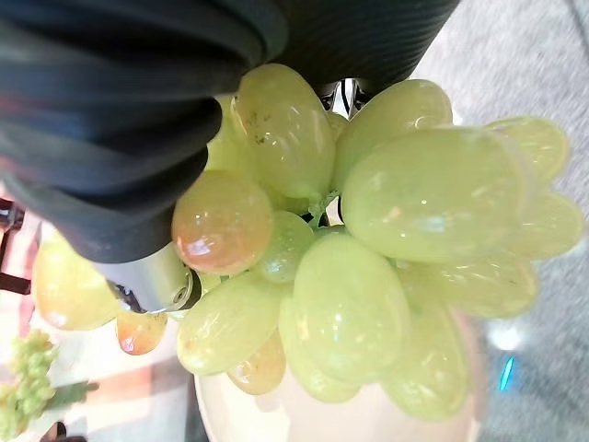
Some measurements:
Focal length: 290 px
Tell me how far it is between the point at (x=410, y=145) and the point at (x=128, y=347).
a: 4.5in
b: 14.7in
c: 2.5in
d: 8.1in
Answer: a
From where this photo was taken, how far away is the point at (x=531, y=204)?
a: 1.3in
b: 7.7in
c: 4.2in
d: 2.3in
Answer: d
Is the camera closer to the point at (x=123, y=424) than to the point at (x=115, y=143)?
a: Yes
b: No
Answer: b
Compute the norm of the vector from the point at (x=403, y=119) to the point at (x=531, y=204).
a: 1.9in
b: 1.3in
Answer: b
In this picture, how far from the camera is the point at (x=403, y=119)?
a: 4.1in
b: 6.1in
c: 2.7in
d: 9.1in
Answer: c
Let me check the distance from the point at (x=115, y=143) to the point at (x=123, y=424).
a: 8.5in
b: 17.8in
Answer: b
